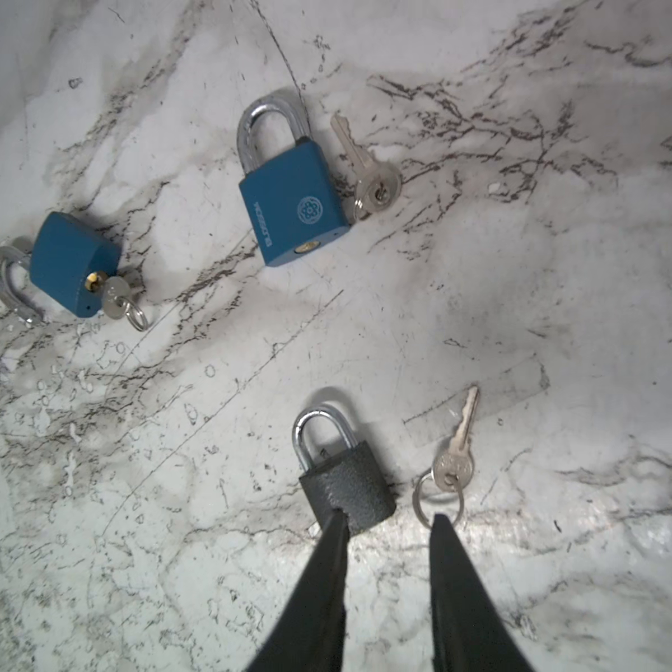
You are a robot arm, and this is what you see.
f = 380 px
A lid slides in horizontally and hides the key at x=455, y=465 only after hiding the blue padlock at x=287, y=190. From which side of the image does it enter: right or left? -> left
If a cursor that belongs on the key at x=455, y=465 sat on the blue padlock at x=287, y=190 instead, which way would it be off, right or left? -> left
